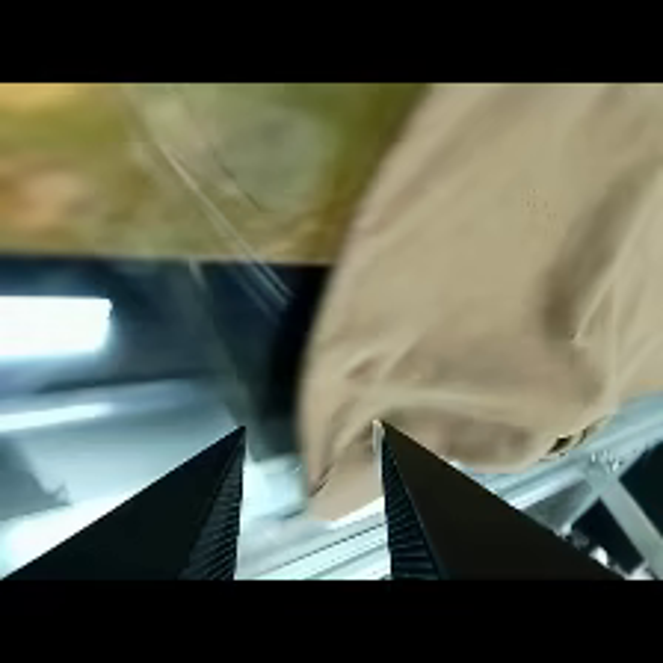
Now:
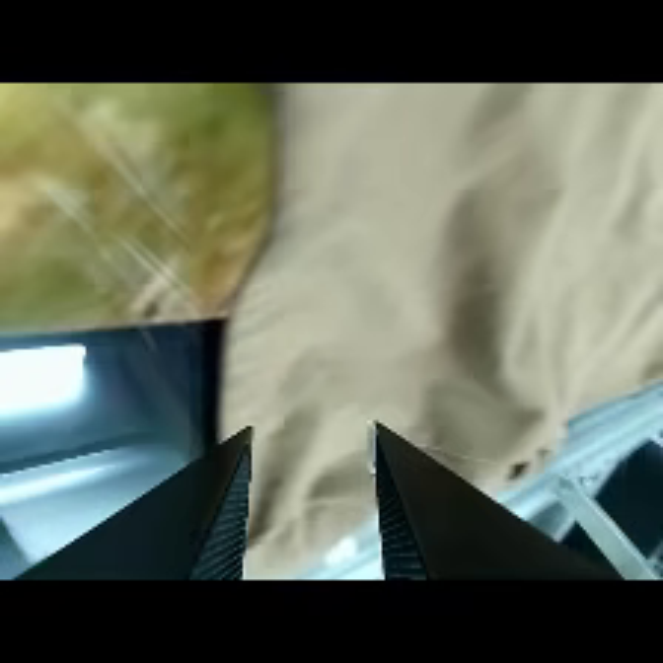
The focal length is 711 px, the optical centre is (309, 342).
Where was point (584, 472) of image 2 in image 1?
[613, 455]
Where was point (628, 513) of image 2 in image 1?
[648, 500]
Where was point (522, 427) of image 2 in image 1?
[578, 400]
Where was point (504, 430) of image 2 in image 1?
[560, 401]
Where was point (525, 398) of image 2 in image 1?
[584, 372]
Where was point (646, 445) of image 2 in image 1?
out of view
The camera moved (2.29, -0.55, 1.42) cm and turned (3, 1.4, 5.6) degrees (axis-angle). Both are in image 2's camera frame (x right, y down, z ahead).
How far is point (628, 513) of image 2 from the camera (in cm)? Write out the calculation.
In image 1: (648, 500)
Lens distortion: small
With the camera's turn undone = (648, 500) rotated by (-3, -1.4, -5.6) degrees = (646, 504)
Shift in x = 646 - 628 = 18 px
Pixels from centre = 646 - 309 = 337 px
Depth = (focal length × move right - pixels from centre × move ahead) / shift = (711 × 2.29 - 337 × 1.42) / 18 = (1628.19 - 478.54) / 18 = 1149.65 / 18 = 63.9 cm
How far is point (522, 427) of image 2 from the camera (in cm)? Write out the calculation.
In image 1: (578, 400)
Lens distortion: small
With the camera's turn undone = (578, 400) rotated by (-3, -1.4, -5.6) degrees = (566, 411)
Shift in x = 566 - 522 = 44 px
Pixels from centre = 566 - 309 = 257 px
Depth = (focal length × move right - pixels from centre × move ahead) / shift = (711 × 2.29 - 257 × 1.42) / 44 = (1628.19 - 364.94) / 44 = 1263.25 / 44 = 28.7 cm
